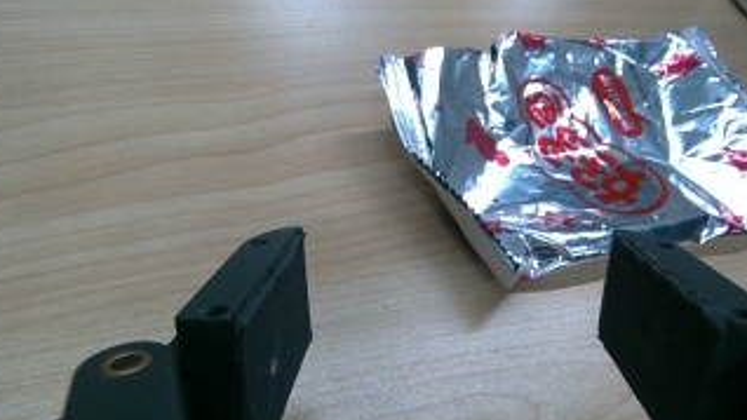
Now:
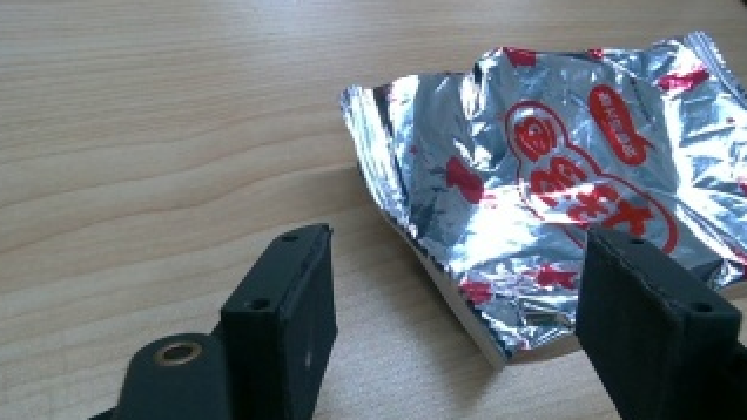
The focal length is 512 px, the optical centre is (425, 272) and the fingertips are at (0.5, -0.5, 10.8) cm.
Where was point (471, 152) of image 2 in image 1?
[487, 117]
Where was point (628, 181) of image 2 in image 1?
[626, 150]
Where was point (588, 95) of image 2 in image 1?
[591, 76]
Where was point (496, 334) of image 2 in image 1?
[511, 258]
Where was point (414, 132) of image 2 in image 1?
[439, 95]
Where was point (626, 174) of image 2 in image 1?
[624, 144]
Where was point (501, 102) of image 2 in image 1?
[514, 77]
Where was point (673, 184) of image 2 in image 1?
[666, 154]
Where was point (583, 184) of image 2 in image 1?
[585, 150]
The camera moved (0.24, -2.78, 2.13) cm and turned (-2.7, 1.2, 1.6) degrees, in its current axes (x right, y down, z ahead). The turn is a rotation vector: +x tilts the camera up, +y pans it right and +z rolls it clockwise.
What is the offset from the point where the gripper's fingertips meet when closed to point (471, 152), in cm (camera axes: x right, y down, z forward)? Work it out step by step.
Match in image 1: (487, 117)
Lens distortion: small
Without the rotation = (487, 117) rotated by (2.7, -1.2, -1.6) degrees = (472, 89)
Shift in y = 89 - 152 = -63 px
Pixels from centre = 89 - 272 = -183 px
Depth = (focal length × move down - pixels from centre × move ahead) / shift = (512 × (-2.78) - (-183) × 2.13) / (-63) = (-1423.36 - (-389.79)) / (-63) = -1033.57 / (-63) = 16.4 cm
Right of the camera = (x - centre x) × depth / focal length = (471 - 425) × 16.4 / 512 = 1.5 cm
Down from the camera = (y - centre y) × depth / focal length = (152 - 272) × 16.4 / 512 = -3.8 cm
From the fingertips = (right, down, depth) - fingertips = (1.5, -3.8, 16.4) - (0.5, -0.5, 10.8) = (1.0, -3.3, 5.6) cm
Between the fingers? no
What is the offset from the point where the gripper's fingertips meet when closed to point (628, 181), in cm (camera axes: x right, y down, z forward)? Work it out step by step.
Match in image 1: (626, 150)
Lens distortion: small
Without the rotation = (626, 150) rotated by (2.7, -1.2, -1.6) degrees = (612, 120)
Shift in y = 120 - 181 = -61 px
Pixels from centre = 120 - 272 = -152 px
Depth = (focal length × move down - pixels from centre × move ahead) / shift = (512 × (-2.78) - (-152) × 2.13) / (-61) = (-1423.36 - (-323.76)) / (-61) = -1099.6 / (-61) = 18.0 cm
Right of the camera = (x - centre x) × depth / focal length = (628 - 425) × 18.0 / 512 = 7.1 cm
Down from the camera = (y - centre y) × depth / focal length = (181 - 272) × 18.0 / 512 = -3.2 cm
From the fingertips = (right, down, depth) - fingertips = (7.1, -3.2, 18.0) - (0.5, -0.5, 10.8) = (6.6, -2.7, 7.2) cm
Between the fingers? no
